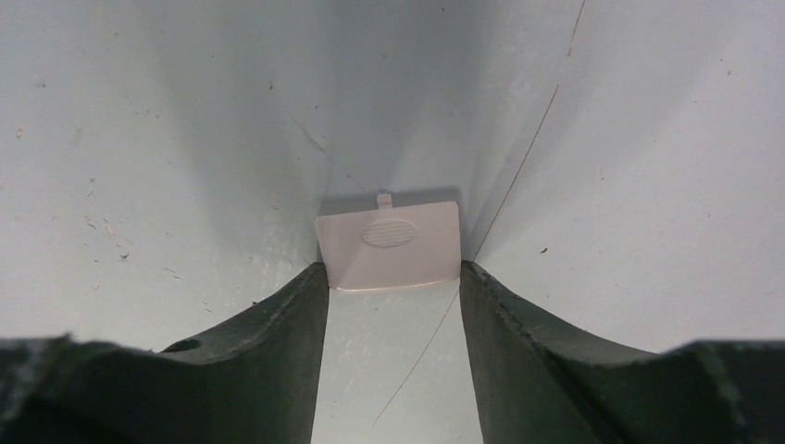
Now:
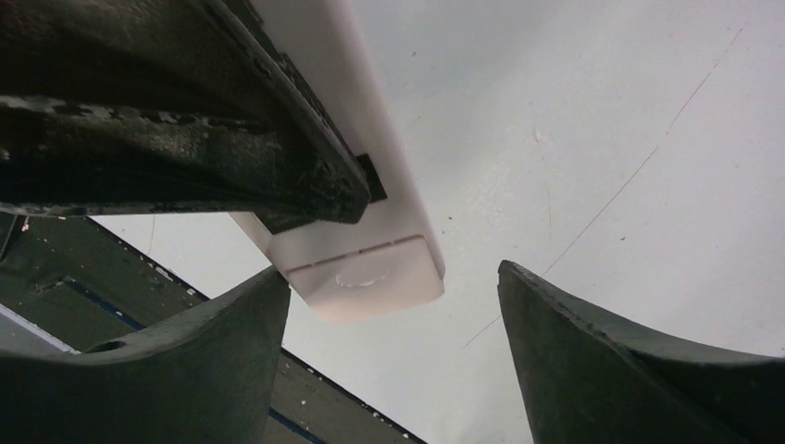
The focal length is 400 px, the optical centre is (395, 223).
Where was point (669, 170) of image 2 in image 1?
[593, 121]
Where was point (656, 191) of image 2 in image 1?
[579, 165]
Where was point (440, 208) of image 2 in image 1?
[229, 297]
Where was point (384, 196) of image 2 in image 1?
moved
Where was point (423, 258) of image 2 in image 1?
moved
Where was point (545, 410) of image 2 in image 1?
on the gripper
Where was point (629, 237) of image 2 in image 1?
[554, 245]
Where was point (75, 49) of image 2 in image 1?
moved
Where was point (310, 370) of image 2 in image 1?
out of view
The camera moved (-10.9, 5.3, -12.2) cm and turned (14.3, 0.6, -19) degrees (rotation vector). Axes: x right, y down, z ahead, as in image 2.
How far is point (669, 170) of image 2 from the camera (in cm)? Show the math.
Same point in image 1: (593, 121)
Lens distortion: small
Without the rotation = (593, 121) rotated by (-14.3, -0.6, 19) degrees = (591, 289)
Disparity in y = 289 − 170 = 119 px
Pixels from centre = 289 − 223 = 66 px
Depth = (focal length × move down − pixels from centre × move ahead) / disparity = (400 × 5.3 − 66 × (-12.2)) / 119 = (2120 − (-805.2)) / 119 = 2925.2 / 119 = 24.6 cm
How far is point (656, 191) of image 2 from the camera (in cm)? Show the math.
Same point in image 1: (579, 165)
Lens distortion: small
Without the rotation = (579, 165) rotated by (-14.3, -0.6, 19) degrees = (569, 327)
Disparity in y = 327 − 191 = 136 px
Pixels from centre = 327 − 223 = 104 px
Depth = (focal length × move down − pixels from centre × move ahead) / disparity = (400 × 5.3 − 104 × (-12.2)) / 136 = (2120 − (-1268.8)) / 136 = 3388.8 / 136 = 24.9 cm
